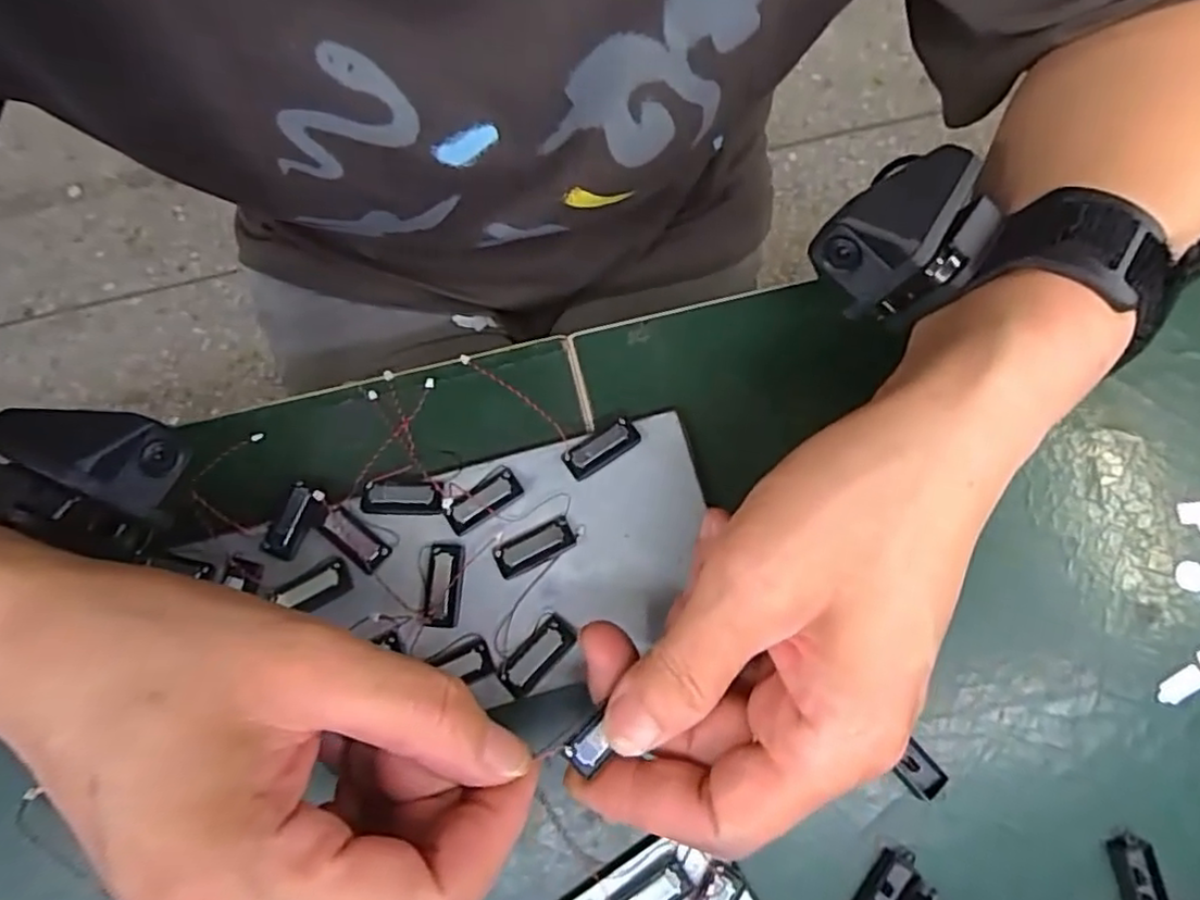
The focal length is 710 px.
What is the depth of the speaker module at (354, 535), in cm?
24.2
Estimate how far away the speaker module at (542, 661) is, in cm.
23.6
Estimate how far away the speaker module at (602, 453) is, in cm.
25.2
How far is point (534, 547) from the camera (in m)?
0.241
